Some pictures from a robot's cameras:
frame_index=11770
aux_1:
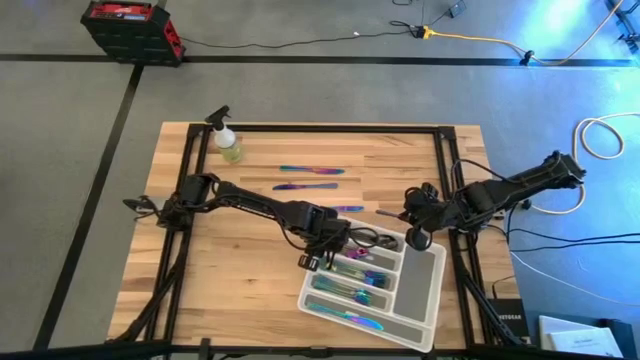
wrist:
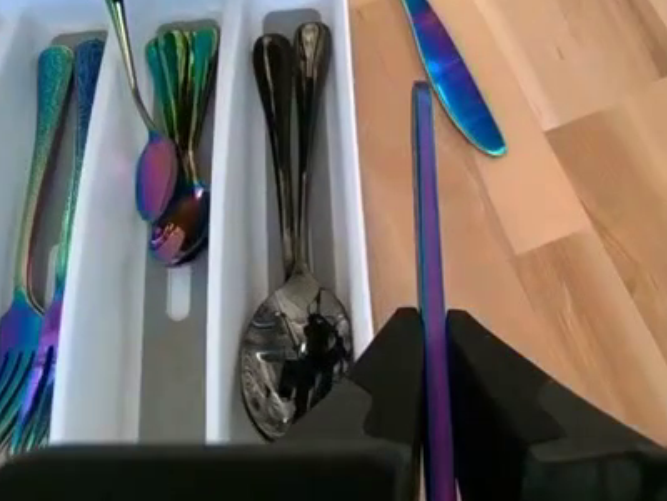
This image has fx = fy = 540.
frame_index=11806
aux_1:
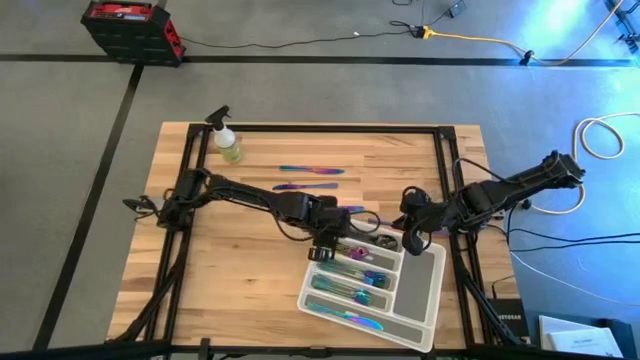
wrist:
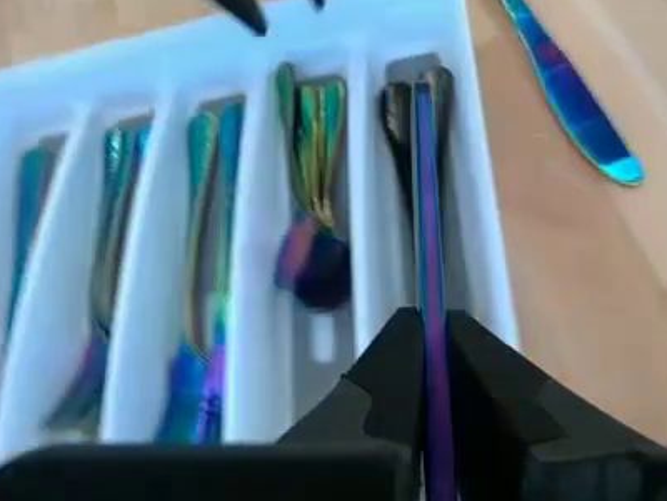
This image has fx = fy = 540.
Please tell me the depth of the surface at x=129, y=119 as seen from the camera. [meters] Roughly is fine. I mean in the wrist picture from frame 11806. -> About 0.35 metres.
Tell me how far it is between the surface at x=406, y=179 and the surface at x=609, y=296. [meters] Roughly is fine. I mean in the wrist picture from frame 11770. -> About 0.11 metres.
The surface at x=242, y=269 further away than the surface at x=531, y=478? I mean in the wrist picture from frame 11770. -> Yes.
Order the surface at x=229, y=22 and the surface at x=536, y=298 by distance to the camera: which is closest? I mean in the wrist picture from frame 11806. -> The surface at x=536, y=298.
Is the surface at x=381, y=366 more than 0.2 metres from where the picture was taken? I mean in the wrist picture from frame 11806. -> No.
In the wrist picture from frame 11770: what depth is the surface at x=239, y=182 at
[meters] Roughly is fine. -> About 0.26 metres.
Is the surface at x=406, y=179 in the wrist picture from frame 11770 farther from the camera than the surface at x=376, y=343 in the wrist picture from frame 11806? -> Yes.
